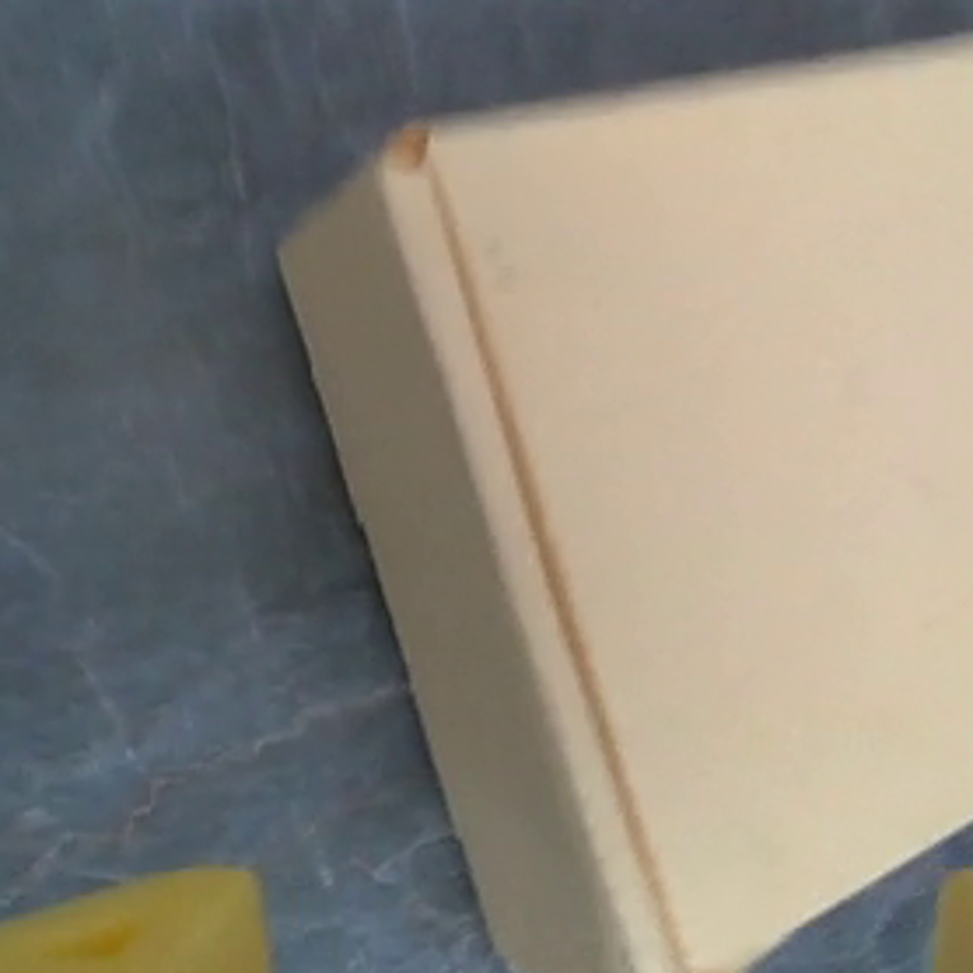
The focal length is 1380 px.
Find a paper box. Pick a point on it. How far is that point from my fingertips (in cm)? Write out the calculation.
Where the fingertips would meet: at (599, 936), depth: about 9.4 cm
Paper box: at (827, 509), depth: about 17.5 cm
Forward = object depth - fingertip depth = 17.5 - 9.4 = 8.1 cm
Right of the fingertips: about 3.0 cm
Down from the fingertips: about -2.4 cm
Distance = sqrt(forward^2 + right^2 + down^2) = sqrt(8.1^2 + 3.0^2 + (-2.4)^2) = 9.0 cm
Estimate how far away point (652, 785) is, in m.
0.156
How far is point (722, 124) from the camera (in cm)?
17.6
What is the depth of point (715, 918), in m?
0.157
